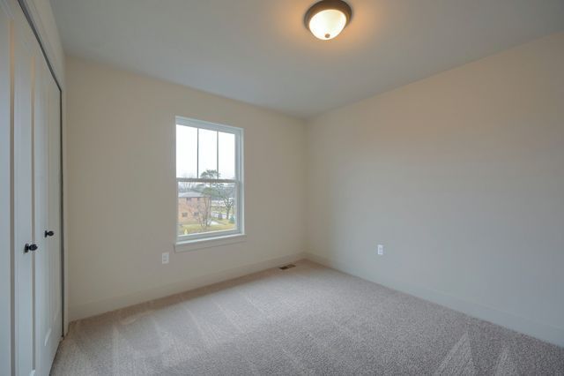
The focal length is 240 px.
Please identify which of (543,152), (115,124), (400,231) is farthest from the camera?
(400,231)

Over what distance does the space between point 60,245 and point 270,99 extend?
2707 mm

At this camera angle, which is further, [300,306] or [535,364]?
[300,306]

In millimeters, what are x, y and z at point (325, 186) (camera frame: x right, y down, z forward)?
(709, -21, 3824)

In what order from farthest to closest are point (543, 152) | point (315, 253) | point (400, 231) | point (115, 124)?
point (315, 253) > point (400, 231) > point (115, 124) > point (543, 152)

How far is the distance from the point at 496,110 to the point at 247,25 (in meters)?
2.35

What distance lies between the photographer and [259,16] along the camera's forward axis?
5.62 ft

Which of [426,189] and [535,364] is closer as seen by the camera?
[535,364]

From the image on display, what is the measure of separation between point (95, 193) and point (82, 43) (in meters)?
1.33

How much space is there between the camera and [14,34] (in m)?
1.05

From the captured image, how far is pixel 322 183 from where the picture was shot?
12.8ft

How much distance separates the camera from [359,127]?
3.32 m

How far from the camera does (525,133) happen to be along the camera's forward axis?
6.71 feet

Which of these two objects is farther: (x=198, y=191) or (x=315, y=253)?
(x=315, y=253)

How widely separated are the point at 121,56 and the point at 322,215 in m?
3.22

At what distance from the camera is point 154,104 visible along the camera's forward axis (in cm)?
264

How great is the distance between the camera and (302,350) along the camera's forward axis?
71.1 inches

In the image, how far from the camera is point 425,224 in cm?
268

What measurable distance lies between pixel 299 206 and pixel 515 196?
2693mm

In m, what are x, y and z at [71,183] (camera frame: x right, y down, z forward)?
(-1.96, -0.05, 2.20)

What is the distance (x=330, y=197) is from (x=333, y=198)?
55 mm

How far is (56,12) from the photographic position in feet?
5.45

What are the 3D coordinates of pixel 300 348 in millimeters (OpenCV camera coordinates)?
(148, 1248, 1835)
